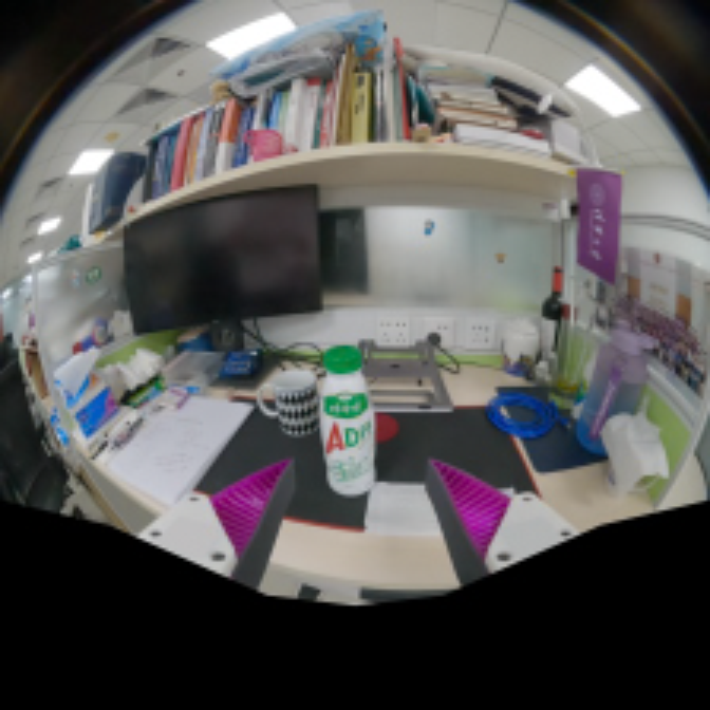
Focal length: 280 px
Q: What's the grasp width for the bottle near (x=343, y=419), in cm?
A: About 5.7 cm.
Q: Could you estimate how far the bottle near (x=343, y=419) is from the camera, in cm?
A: About 29.4 cm.
